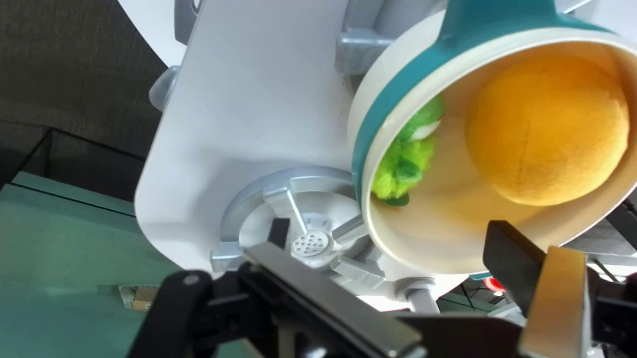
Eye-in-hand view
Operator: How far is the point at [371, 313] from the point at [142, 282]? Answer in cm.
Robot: 163.9 centimeters
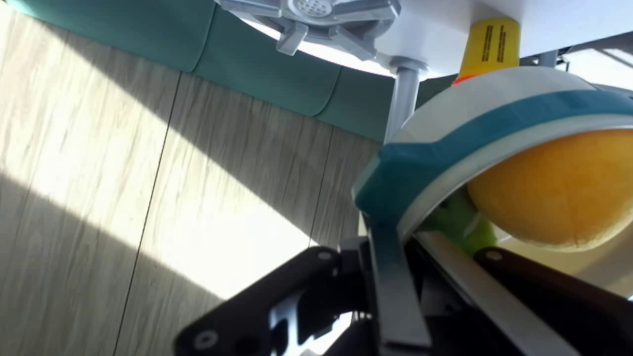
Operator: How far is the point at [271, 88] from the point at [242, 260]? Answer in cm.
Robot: 96.2 centimeters
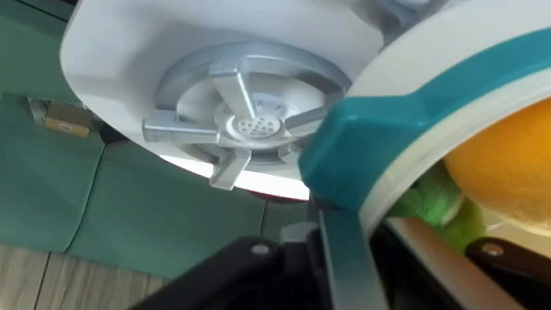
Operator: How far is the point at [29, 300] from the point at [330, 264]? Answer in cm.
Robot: 182.4 centimeters
